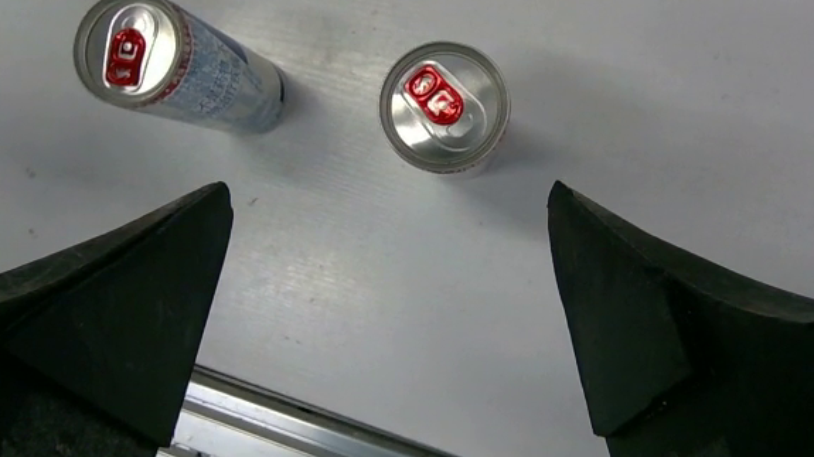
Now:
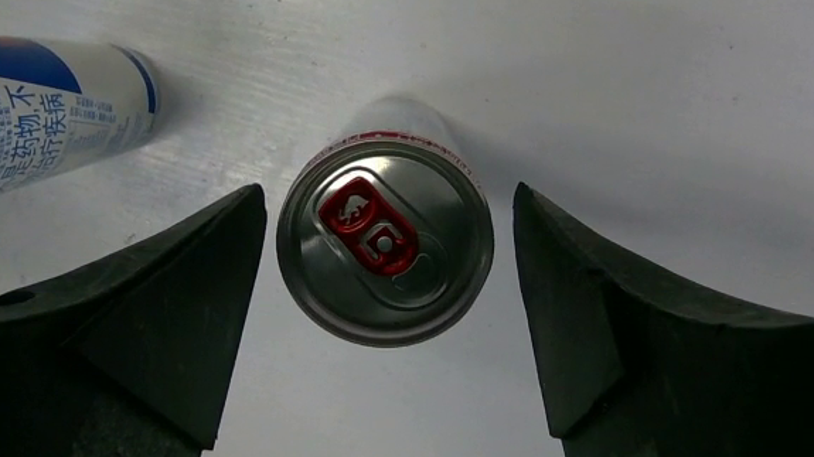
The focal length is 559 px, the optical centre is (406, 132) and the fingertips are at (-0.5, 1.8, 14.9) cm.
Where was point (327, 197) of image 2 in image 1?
[409, 77]
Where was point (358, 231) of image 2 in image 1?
[427, 96]
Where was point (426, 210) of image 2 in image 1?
[471, 87]
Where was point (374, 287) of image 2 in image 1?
[434, 131]
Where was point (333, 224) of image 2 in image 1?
[411, 91]
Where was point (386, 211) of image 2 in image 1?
[444, 85]
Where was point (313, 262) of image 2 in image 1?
[399, 121]
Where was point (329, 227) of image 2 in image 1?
[409, 93]
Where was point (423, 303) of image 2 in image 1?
[466, 144]
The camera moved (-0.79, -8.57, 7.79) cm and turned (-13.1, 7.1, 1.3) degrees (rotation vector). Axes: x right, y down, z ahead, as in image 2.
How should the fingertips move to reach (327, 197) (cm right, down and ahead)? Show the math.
Match in image 1: (409, 77)
Lens distortion: small
Without the rotation = (409, 77) rotated by (13.1, -7.1, -1.3) degrees = (335, -58)
Disparity in y = -58 - 197 = -255 px
Pixels from centre = -58 - 132 = -190 px
Depth = (focal length * move down - pixels from centre * move ahead) / disparity = (559 * (-8.57) - (-190) * 7.79) / (-255) = (-4790.63 - (-1480.1)) / (-255) = -3310.53 / (-255) = 13.0 cm
Right of the camera = (x - centre x) * depth / focal length = (327 - 406) * 13.0 / 559 = -1.8 cm
Down from the camera = (y - centre y) * depth / focal length = (197 - 132) * 13.0 / 559 = 1.5 cm
Offset = (right, down, depth) - fingertips = (-1.8, 1.5, 13.0) - (-0.5, 1.8, 14.9) = (-1.3, -0.3, -1.9) cm
Is that point where the fingertips would close? maybe
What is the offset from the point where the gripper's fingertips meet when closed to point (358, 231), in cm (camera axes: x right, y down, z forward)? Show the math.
Match in image 1: (427, 96)
Lens distortion: small
Without the rotation = (427, 96) rotated by (13.1, -7.1, -1.3) degrees = (354, -37)
Disparity in y = -37 - 231 = -268 px
Pixels from centre = -37 - 132 = -169 px
Depth = (focal length * move down - pixels from centre * move ahead) / disparity = (559 * (-8.57) - (-169) * 7.79) / (-268) = (-4790.63 - (-1316.51)) / (-268) = -3474.12 / (-268) = 13.0 cm
Right of the camera = (x - centre x) * depth / focal length = (358 - 406) * 13.0 / 559 = -1.1 cm
Down from the camera = (y - centre y) * depth / focal length = (231 - 132) * 13.0 / 559 = 2.3 cm
Offset = (right, down, depth) - fingertips = (-1.1, 2.3, 13.0) - (-0.5, 1.8, 14.9) = (-0.6, 0.5, -1.9) cm
Is that point where the fingertips would close? maybe
